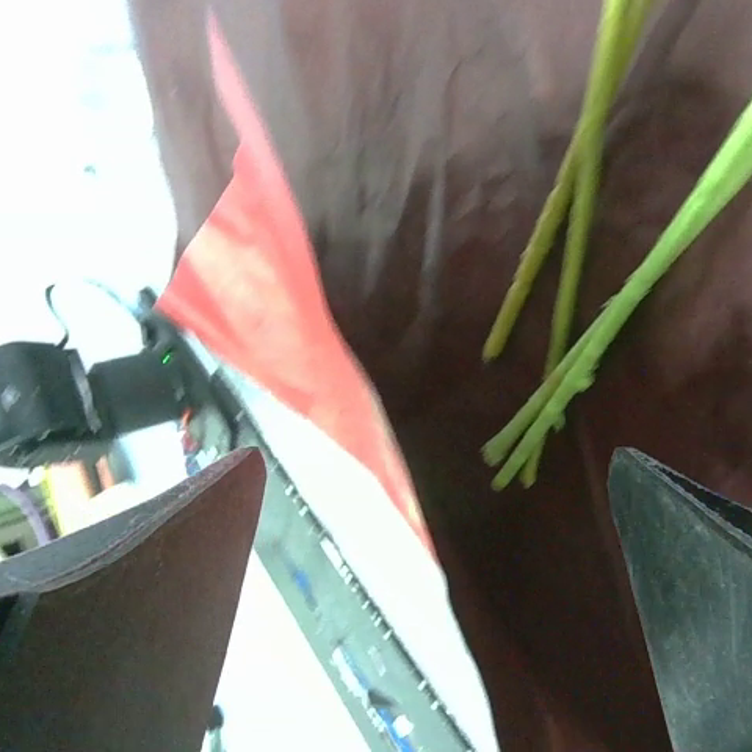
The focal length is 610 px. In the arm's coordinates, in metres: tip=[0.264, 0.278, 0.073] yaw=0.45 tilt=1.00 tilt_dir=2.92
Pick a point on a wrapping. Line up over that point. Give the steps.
Wrapping: pixel (400, 132)
Spot straight below the gripper: (588, 406)
Gap right in the image ~ -0.087 m
Gap up in the image ~ 0.082 m
Image right, in the arm's axes = (cos(yaw), sin(yaw)) = (cos(0.45), sin(0.45)) = (0.900, 0.435)
Image up, in the arm's axes = (-sin(yaw), cos(yaw)) = (-0.435, 0.900)
Move = gap right * image right + gap up * image up = -0.087 * (0.900, 0.435) + 0.082 * (-0.435, 0.900) = (-0.114, 0.036) m
Target = tip + move = (0.264, 0.278) + (-0.114, 0.036) = (0.150, 0.314) m
Length of the move = sqrt((-0.114)**2 + 0.036**2) = 0.120 m
Lined up before the move (within 0.02 m)? 0.120 >= 0.02, so no
